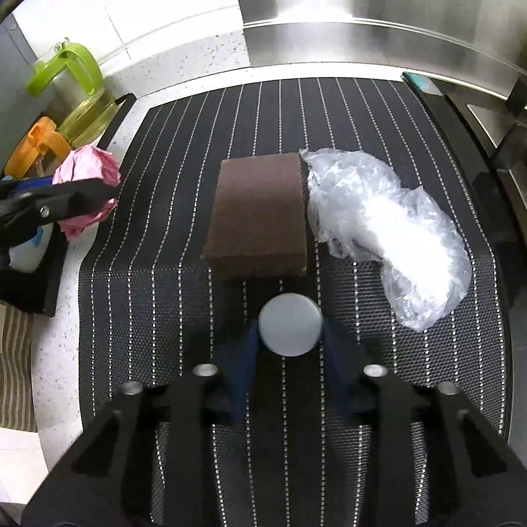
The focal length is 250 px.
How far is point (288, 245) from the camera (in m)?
0.112
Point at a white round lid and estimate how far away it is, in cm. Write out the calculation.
Position in the image: (291, 319)
Edge pixels: (258, 324), (322, 324)
Span in pixels = 322 - 258 = 64 px
Real span ≈ 3.1 cm
Distance from the camera = focal length * real span / span in pixels = 250 * 3.1 / 64 = 12.1 cm
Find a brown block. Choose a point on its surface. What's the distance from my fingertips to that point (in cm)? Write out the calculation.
Where the fingertips would meet: pixel (289, 331), depth ≈ 12.9 cm
Brown block: pixel (257, 229), depth ≈ 11.7 cm
Ahead = object depth - fingertip depth = 11.7 - 12.9 = -1.2 cm
Right of the fingertips ≈ -1.5 cm
Down from the fingertips ≈ -5.2 cm
Distance = sqrt(ahead^2 + right^2 + down^2) = sqrt((-1.2)^2 + (-1.5)^2 + (-5.2)^2) = 5.5 cm
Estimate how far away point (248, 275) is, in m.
0.130
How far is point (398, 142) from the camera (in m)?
0.169
